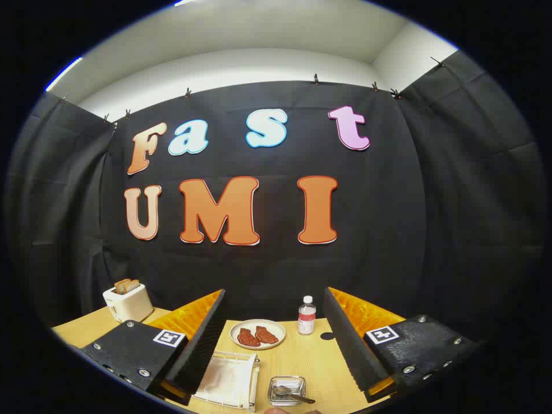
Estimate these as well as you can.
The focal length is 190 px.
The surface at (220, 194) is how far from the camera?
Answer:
Estimated at 72.9 cm.
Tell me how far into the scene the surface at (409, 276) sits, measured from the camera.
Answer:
That's 63.1 cm.
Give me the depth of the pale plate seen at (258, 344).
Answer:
Roughly 43.1 cm from the viewpoint.
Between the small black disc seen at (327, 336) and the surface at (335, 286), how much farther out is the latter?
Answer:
Something like 19.8 cm.
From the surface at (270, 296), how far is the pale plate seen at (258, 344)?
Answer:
About 25.6 cm.
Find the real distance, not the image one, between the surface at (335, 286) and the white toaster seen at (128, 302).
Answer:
I get 80.2 cm.
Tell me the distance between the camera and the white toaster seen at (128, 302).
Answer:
42.4 cm or so.
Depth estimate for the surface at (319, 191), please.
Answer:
It's roughly 70.6 cm from the lens.
